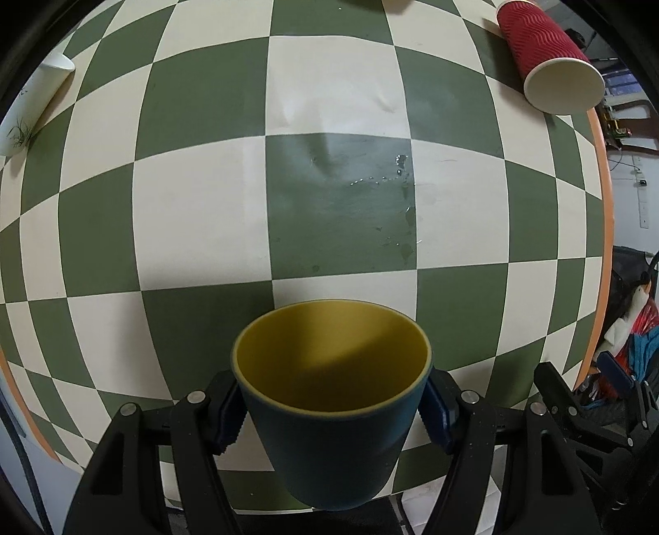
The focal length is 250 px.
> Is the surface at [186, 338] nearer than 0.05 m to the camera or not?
no
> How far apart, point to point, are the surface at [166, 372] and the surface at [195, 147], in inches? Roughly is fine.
5 in
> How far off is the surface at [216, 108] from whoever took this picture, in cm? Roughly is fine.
10 cm
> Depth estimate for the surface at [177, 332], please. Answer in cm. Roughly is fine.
12 cm
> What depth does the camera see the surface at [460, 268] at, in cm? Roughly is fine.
15 cm
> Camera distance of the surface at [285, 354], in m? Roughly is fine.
0.10 m
